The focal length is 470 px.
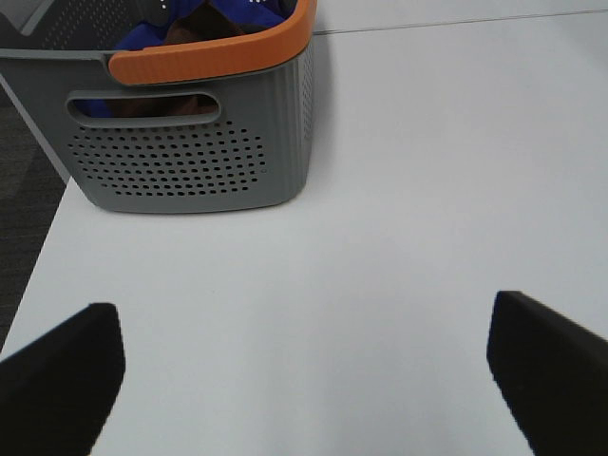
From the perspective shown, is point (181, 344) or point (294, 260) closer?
point (181, 344)

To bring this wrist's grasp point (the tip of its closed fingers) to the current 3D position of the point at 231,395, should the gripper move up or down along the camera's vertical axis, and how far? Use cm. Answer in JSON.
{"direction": "down", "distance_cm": 11.2}

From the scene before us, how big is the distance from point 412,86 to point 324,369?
386mm

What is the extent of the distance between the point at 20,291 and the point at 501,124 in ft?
4.235

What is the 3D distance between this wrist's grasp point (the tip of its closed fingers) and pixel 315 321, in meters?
0.281

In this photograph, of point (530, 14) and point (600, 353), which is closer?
point (600, 353)

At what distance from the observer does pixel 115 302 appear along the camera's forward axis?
1.381 ft

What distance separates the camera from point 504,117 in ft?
1.802

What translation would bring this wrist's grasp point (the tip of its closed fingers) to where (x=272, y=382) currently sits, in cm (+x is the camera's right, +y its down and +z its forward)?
(-2.3, 10.3, 24.3)

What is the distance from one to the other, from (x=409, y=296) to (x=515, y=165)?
20.2 centimetres

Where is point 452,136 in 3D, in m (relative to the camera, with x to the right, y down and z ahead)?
(0.171, -0.081, 0.534)

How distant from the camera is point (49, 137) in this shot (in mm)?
406

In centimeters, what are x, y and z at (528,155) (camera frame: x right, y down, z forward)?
(24.2, -5.6, 50.6)

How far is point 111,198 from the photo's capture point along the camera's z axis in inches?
18.35

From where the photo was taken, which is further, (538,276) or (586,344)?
(538,276)

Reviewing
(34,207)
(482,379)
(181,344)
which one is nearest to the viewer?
(482,379)

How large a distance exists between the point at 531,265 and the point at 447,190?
10.8 centimetres

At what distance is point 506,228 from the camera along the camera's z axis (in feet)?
1.457

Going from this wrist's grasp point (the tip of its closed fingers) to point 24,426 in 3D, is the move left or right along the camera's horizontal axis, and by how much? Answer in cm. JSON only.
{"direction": "left", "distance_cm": 4.7}

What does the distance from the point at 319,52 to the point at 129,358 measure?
47.5 centimetres

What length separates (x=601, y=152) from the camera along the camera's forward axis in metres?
0.502

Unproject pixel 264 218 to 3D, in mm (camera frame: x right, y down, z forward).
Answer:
(-38, 12, 473)

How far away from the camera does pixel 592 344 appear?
9.0 cm

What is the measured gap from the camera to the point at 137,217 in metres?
0.486

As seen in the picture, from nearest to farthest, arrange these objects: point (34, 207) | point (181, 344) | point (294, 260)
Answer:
point (181, 344)
point (294, 260)
point (34, 207)

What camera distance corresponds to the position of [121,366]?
120mm

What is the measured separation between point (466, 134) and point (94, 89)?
0.388 m
